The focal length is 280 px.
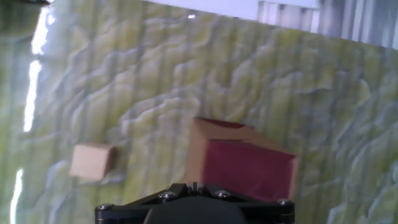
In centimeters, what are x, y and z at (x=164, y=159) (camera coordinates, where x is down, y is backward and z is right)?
(9.0, -50.2, -6.5)

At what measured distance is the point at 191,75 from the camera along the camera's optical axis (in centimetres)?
49.7

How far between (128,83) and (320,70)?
346 millimetres

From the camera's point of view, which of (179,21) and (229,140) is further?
(179,21)

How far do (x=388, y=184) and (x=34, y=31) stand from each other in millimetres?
694

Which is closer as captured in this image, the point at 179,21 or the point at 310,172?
the point at 179,21

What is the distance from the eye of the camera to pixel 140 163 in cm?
49.9

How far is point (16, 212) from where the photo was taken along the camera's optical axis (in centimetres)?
48.8

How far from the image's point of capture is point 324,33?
513 mm

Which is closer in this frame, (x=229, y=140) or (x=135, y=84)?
(x=229, y=140)

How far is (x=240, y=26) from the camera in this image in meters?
0.499

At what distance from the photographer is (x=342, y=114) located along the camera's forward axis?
522mm

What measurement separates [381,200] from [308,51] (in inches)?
12.50

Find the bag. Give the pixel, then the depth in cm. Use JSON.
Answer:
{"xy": [240, 158], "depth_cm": 28.6}

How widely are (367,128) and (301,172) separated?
15.0 centimetres

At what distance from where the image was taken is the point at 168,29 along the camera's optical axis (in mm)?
490

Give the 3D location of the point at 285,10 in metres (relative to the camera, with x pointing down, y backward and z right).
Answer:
(-0.177, -0.505, 0.152)

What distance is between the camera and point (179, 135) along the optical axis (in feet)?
1.643
